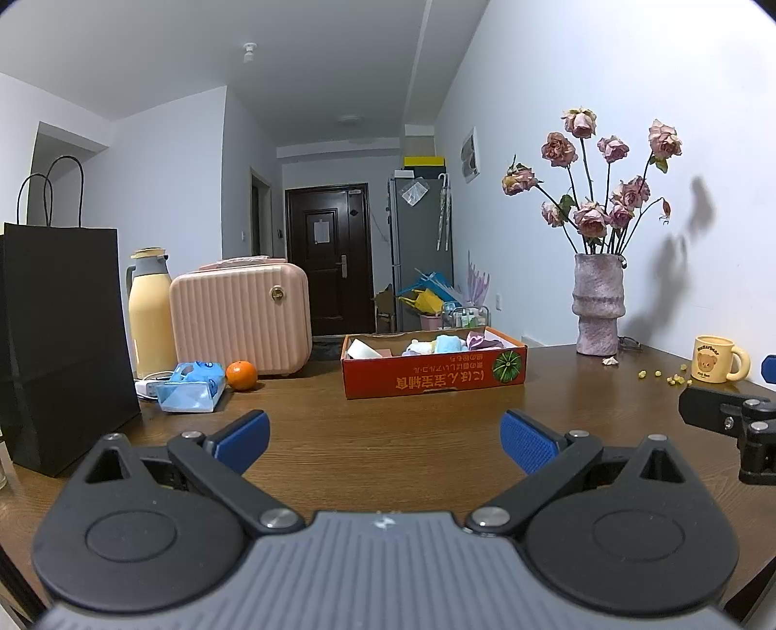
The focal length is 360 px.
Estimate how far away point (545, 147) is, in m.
0.622
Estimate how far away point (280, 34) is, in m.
1.929
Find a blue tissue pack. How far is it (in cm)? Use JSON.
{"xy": [195, 388], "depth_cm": 53.9}
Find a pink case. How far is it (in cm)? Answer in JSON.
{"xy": [249, 311], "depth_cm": 71.0}
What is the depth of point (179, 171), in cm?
260.2
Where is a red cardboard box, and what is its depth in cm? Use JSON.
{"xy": [394, 375], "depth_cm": 60.4}
